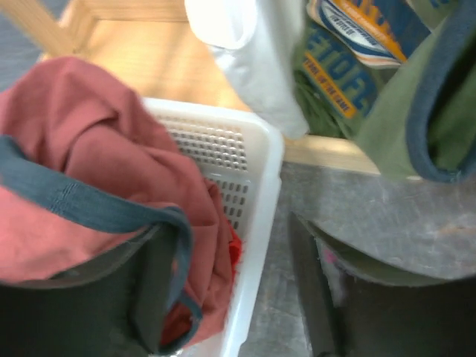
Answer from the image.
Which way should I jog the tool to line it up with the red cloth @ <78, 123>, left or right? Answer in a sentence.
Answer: From the hand's current position, the red cloth @ <78, 123> is to the left.
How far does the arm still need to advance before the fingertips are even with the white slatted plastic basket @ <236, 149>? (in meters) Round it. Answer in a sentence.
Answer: Only counting the approach direction, the white slatted plastic basket @ <236, 149> is forward of the fingertip plane by 0.16 m.
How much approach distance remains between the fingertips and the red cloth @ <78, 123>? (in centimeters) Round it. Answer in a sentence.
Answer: To be level with the red cloth @ <78, 123>, the gripper must still advance 15 cm.
